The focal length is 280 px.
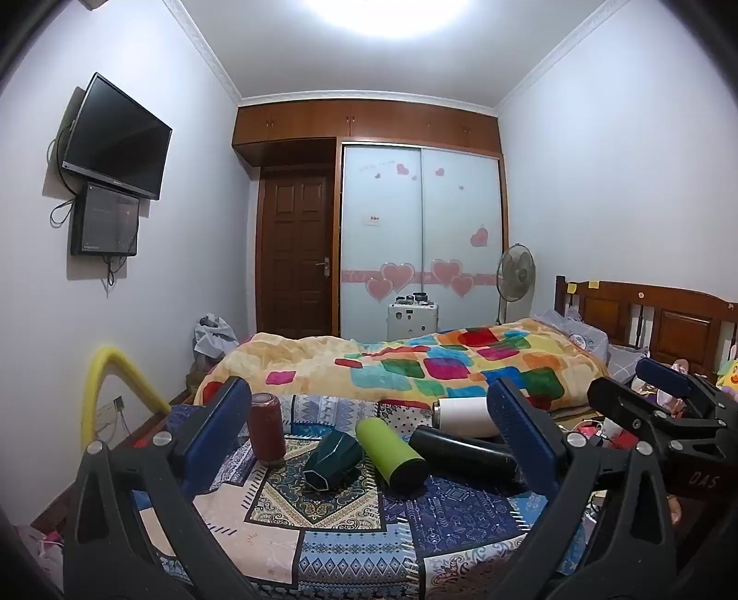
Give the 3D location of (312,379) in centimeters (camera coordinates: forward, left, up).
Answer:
(78.0, 16.5, -23.6)

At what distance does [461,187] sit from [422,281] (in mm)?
925

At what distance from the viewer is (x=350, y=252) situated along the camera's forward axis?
234.1cm

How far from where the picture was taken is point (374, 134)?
86.91 inches

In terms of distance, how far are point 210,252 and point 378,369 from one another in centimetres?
181.5

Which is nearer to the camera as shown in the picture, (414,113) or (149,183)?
(149,183)

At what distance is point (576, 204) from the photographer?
1.379 metres

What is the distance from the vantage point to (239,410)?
10.2 cm

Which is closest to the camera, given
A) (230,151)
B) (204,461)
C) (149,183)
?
(204,461)

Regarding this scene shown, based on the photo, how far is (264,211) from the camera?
2.831m

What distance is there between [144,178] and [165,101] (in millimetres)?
582

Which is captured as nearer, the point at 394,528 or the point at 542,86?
the point at 394,528

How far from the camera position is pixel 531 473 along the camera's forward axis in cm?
7.5

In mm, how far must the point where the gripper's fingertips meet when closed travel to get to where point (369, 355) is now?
1022

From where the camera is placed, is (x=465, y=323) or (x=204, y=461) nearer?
(x=204, y=461)

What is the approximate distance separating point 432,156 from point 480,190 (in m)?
0.531

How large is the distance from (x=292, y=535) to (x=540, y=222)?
2.283 meters

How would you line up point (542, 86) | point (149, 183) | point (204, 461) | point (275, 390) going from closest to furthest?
1. point (204, 461)
2. point (275, 390)
3. point (149, 183)
4. point (542, 86)

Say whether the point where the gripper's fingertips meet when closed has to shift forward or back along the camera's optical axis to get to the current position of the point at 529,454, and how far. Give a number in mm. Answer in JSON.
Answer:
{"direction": "back", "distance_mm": 52}

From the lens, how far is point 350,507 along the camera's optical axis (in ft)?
1.028

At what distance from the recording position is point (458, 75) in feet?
5.713

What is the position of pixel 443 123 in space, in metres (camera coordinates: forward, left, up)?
(2.229, -0.688, 1.621)

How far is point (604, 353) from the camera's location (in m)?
0.938

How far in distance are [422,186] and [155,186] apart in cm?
203.0

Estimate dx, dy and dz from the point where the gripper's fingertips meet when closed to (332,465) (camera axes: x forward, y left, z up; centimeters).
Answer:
(22.2, 5.4, -20.4)

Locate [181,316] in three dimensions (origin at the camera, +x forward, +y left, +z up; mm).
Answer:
(1578, 1249, -126)

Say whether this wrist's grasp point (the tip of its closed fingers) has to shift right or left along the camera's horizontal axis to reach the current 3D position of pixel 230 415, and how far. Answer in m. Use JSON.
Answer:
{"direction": "left", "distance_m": 0.055}
